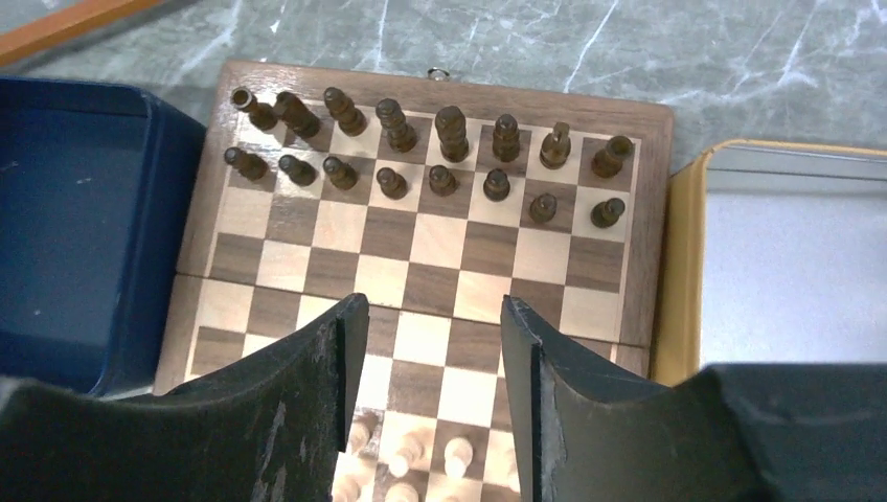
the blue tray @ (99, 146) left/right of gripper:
left
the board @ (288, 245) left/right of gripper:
left
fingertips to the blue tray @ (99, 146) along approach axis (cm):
18
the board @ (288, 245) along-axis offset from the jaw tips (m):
0.10
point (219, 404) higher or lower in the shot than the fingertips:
lower
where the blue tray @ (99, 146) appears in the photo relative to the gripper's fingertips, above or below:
above
